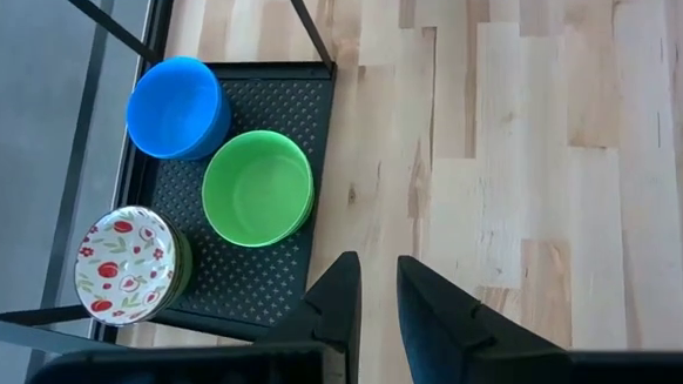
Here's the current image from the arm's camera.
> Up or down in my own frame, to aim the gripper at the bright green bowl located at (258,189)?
down
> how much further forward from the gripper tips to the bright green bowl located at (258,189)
0.312 m
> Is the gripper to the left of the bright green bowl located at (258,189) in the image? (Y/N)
N
